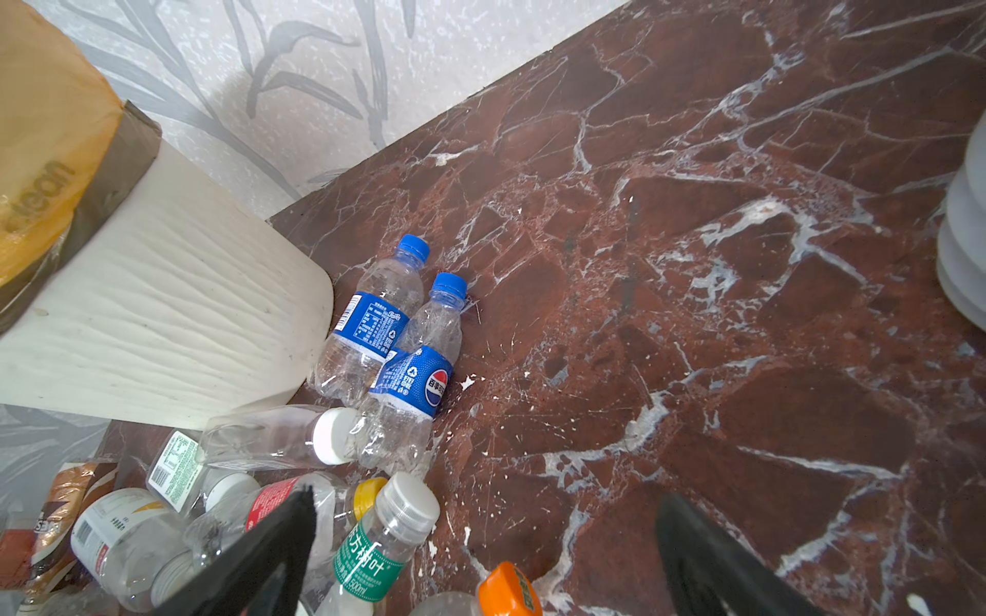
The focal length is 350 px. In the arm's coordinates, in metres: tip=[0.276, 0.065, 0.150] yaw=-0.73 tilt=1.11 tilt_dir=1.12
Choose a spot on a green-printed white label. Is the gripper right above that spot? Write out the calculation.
Green-printed white label: pixel (367, 572)
Spot straight below the gripper: (595, 529)
Offset right in the picture: about -0.126 m
Offset up in the picture: about -0.019 m
Picture right, in the arm's axes = (cos(yaw), sin(yaw)) = (cos(-0.73), sin(-0.73)) = (0.745, -0.667)
Picture up, in the arm's axes = (-sin(yaw), cos(yaw)) = (0.667, 0.745)
Move = offset right * picture right + offset up * picture up = -0.126 * (0.745, -0.667) + (-0.019) * (0.667, 0.745) = (-0.107, 0.070) m
Goal = tip + move = (0.276, 0.065) + (-0.107, 0.070) = (0.169, 0.135) m
Length of the move = sqrt((-0.107)^2 + 0.070^2) = 0.128 m
Lined up (within 0.02 m)? 0.128 >= 0.02, so no
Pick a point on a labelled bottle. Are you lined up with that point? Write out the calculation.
Labelled bottle: pixel (388, 296)
Spot straight below the gripper: (595, 529)
Offset right in the picture: about -0.140 m
Offset up in the picture: about 0.169 m
Picture right, in the arm's axes = (cos(yaw), sin(yaw)) = (cos(-0.73), sin(-0.73)) = (0.745, -0.667)
Picture up, in the arm's axes = (-sin(yaw), cos(yaw)) = (0.667, 0.745)
Move = offset right * picture right + offset up * picture up = -0.140 * (0.745, -0.667) + 0.169 * (0.667, 0.745) = (0.008, 0.219) m
Goal = tip + move = (0.276, 0.065) + (0.008, 0.219) = (0.284, 0.284) m
Length of the move = sqrt(0.008^2 + 0.219^2) = 0.219 m
Lined up (within 0.02 m)? 0.219 >= 0.02, so no
